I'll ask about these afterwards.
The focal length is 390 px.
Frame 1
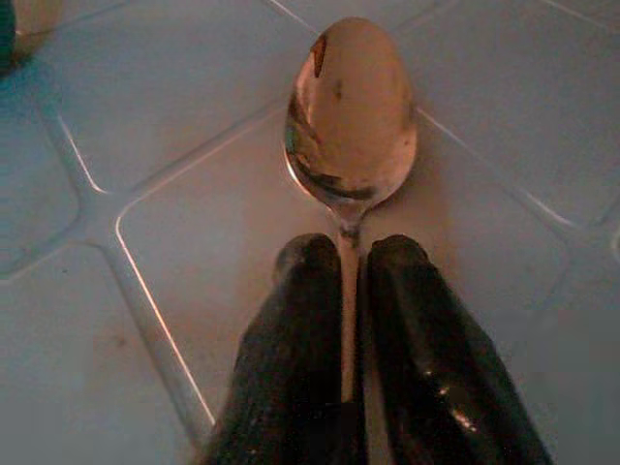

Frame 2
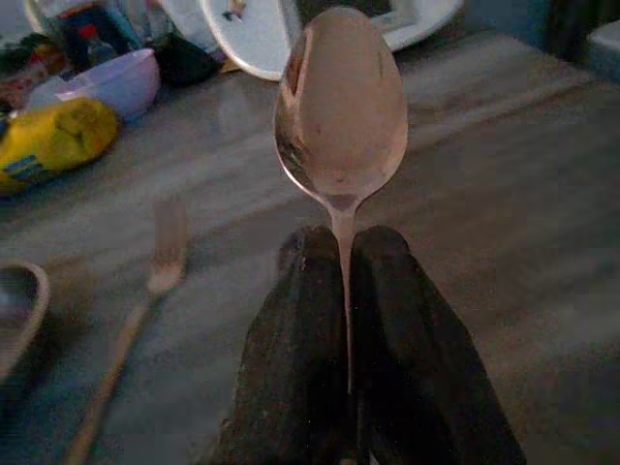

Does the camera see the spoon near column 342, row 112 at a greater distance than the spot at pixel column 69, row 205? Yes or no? no
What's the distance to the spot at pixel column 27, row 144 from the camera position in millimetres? roughly 378 millimeters
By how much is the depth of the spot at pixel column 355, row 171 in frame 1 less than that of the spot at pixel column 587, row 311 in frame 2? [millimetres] 22 millimeters
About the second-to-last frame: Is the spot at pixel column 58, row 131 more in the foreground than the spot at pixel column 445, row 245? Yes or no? no
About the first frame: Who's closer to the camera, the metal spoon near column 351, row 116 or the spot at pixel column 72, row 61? the metal spoon near column 351, row 116
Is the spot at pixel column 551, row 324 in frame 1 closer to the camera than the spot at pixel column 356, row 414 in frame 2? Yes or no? no
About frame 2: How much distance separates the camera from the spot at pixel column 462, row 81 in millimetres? roughly 303 millimeters
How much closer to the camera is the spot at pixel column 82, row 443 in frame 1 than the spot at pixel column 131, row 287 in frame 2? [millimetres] 149 millimeters
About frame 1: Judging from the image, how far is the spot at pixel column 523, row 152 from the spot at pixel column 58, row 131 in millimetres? roughly 151 millimeters
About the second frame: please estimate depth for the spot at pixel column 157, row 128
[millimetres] roughly 434 millimeters
